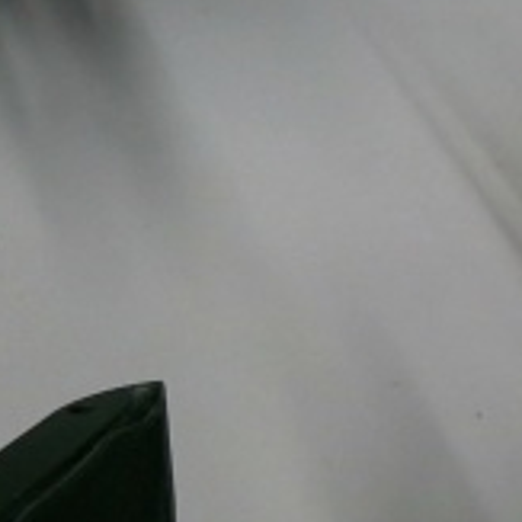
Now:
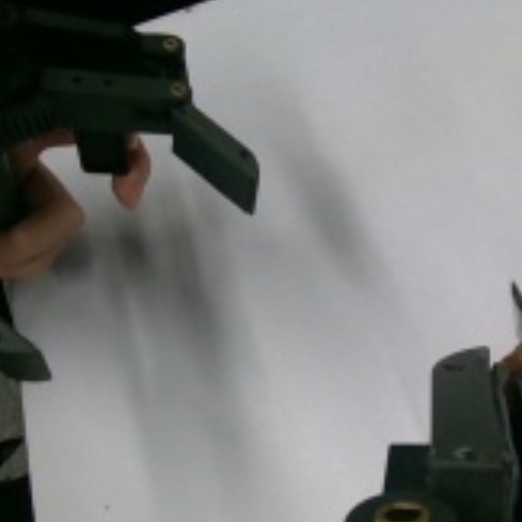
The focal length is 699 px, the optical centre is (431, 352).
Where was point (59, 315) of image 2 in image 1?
out of view
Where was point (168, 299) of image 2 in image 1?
[48, 8]
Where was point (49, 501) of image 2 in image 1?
out of view
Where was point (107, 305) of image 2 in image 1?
out of view
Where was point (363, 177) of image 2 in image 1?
out of view
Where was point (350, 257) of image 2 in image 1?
out of view
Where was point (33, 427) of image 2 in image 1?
out of view
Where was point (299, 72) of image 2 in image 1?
out of view
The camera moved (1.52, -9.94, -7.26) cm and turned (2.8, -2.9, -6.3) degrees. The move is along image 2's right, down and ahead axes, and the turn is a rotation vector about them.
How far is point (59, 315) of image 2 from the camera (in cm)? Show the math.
Match in image 1: out of view, so can't triangulate
Estimated depth ≈ 33.7 cm
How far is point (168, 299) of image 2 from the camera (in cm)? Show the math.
Match in image 1: (48, 8)
Lens distortion: small
Without the rotation = (48, 8) rotated by (-2.8, 2.9, 6.3) degrees = (137, 21)
Disparity in y = 21 - 299 = -278 px
Pixels from centre = 21 - 352 = -331 px
Depth = (focal length × move down - pixels from centre × move ahead) / disparity = (699 × (-9.94) - (-331) × (-7.26)) / (-278) = (-6948.06 - 2403.06) / (-278) = -9351.12 / (-278) = 33.6 cm
